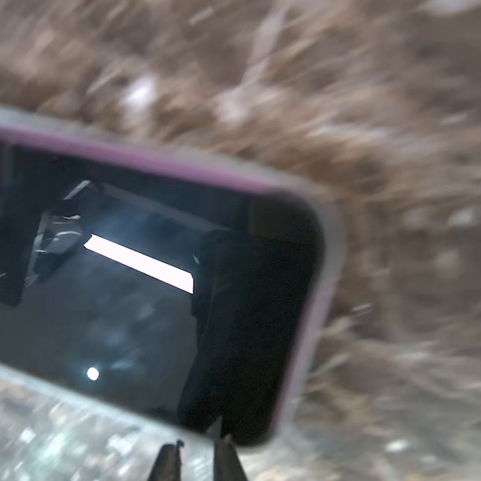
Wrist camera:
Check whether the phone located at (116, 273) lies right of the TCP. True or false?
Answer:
False
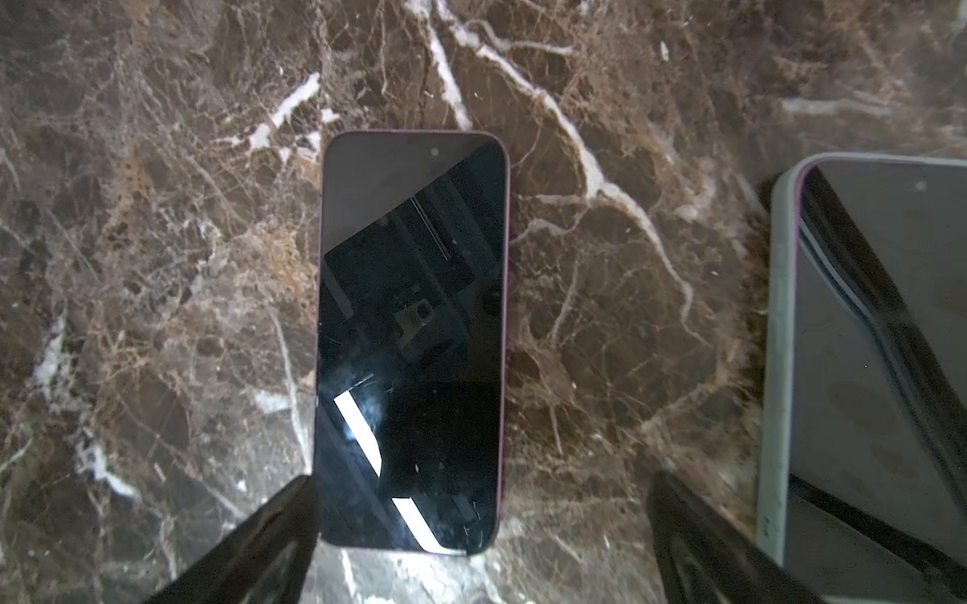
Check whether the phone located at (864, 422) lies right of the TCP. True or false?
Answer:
True
